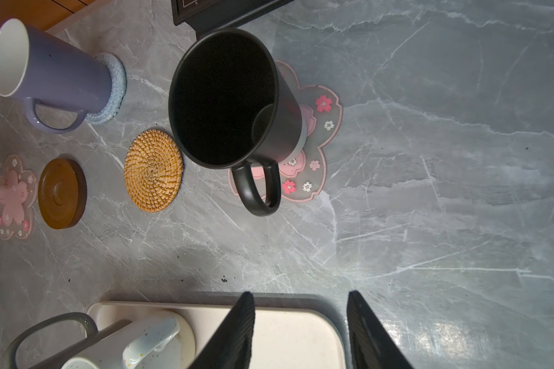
Where is the lavender mug at 66,80 left-right relative to the gripper fingers, and how far? Answer in a sentence. The horizontal offset in the image from the tool tip to the lavender mug at 66,80 is 296 millimeters to the left.
Quick check: fingertips to the lavender mug at 66,80, along the approach axis, how far? Answer in a sentence. The approach-axis offset between the TCP and the lavender mug at 66,80 is 242 millimeters.
The lavender mug at 66,80: does the gripper go up or down in its camera picture to point straight at it? Answer in a sentence. Seen from the hand camera, aiming at the lavender mug at 66,80 calls for a shift up.
